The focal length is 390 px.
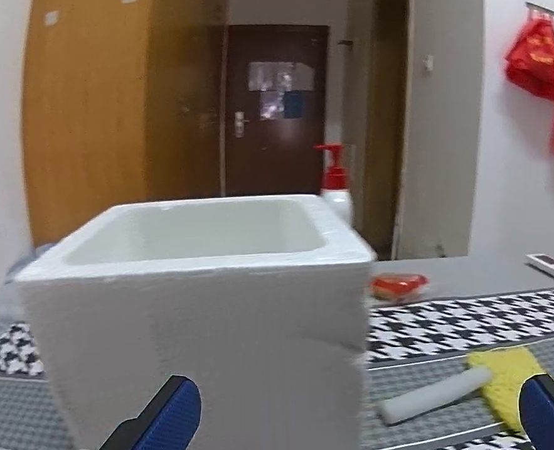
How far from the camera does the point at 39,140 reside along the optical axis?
137.0 cm

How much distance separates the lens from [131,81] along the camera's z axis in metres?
1.341

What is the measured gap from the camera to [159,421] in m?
0.086

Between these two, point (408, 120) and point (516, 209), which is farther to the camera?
point (408, 120)

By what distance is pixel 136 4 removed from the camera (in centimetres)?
126.3

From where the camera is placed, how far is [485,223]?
1.402 metres

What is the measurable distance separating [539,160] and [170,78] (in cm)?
170.5

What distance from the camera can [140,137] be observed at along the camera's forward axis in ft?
4.583

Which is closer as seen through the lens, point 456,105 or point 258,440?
point 258,440

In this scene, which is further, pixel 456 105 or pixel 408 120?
pixel 408 120

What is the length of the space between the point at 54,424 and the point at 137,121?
4.230ft

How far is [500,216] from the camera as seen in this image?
1.396 m

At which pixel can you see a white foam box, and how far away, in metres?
(206, 349), 0.171 metres

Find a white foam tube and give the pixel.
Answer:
[431, 396]

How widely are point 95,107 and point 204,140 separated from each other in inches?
58.72

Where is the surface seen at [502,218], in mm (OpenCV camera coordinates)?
(919, -45, 1396)

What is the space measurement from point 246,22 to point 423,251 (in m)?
3.038

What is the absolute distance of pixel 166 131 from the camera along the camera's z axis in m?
1.719

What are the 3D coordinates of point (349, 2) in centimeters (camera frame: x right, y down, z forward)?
(62.2, -230.2, 346.4)
